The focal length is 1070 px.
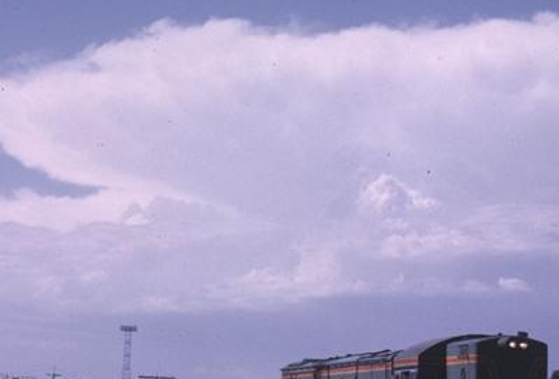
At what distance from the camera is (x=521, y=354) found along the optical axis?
961 inches

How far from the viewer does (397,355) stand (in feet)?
89.0

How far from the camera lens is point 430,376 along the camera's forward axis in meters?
25.4

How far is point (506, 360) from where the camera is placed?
2417 centimetres

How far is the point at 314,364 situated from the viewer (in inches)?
1328

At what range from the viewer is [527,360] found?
2444 centimetres

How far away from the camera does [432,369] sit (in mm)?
25459
